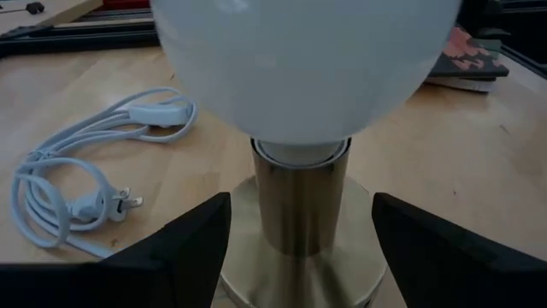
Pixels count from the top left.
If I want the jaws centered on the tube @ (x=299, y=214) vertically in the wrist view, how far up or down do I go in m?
0.004 m down
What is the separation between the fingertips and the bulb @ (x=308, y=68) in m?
around 0.064 m
